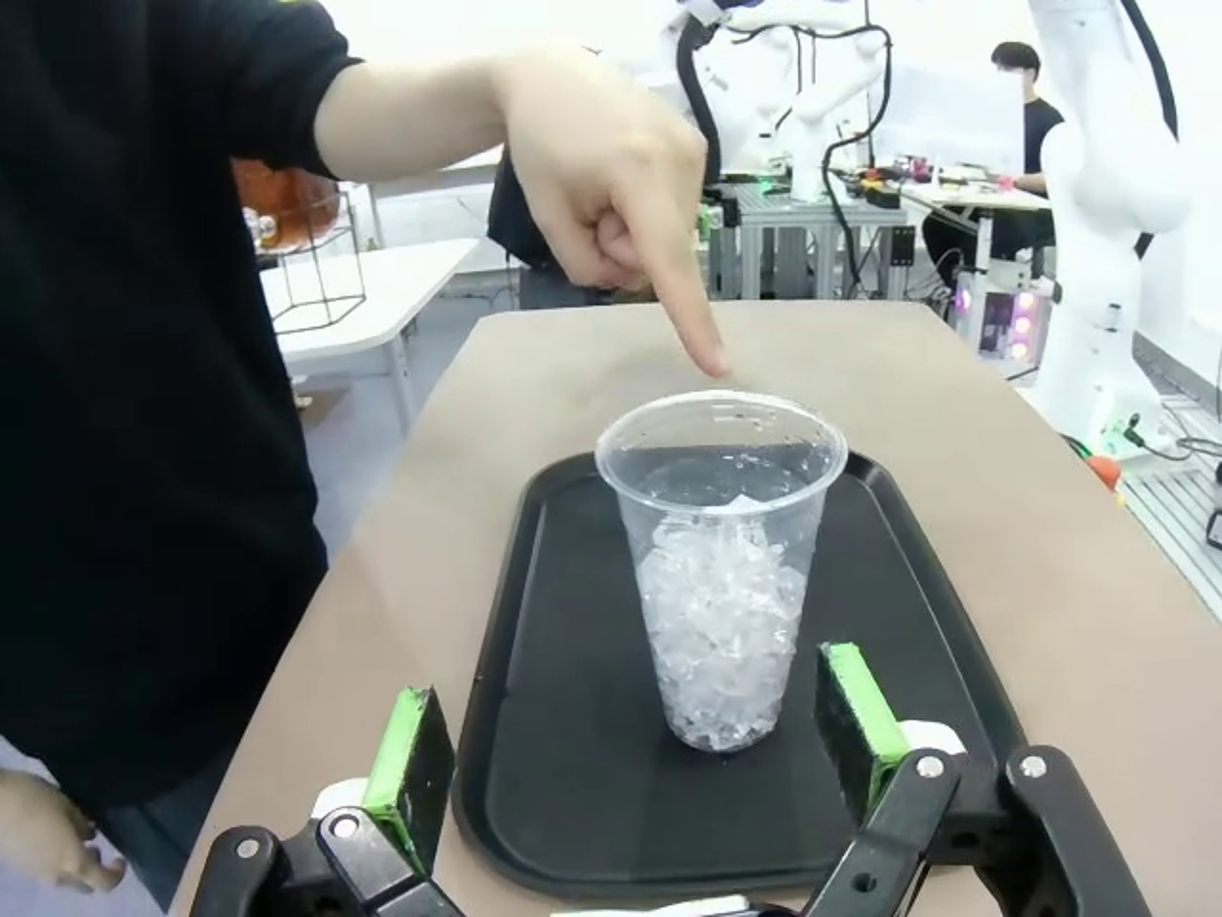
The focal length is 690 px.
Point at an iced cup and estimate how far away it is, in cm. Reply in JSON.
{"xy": [724, 562], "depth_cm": 23.9}
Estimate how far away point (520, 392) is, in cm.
66.6
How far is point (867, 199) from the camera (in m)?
2.333
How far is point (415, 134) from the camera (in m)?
0.326
